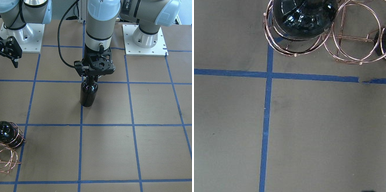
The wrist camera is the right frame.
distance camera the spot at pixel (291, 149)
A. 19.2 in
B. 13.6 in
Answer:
A
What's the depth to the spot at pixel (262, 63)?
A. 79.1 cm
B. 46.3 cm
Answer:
B
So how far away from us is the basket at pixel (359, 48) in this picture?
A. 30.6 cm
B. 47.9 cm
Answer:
B
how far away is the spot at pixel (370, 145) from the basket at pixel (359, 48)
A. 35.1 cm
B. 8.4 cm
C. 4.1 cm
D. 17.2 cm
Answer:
D
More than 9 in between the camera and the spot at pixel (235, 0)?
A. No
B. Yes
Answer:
B
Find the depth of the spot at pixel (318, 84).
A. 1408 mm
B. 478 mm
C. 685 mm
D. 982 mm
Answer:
B
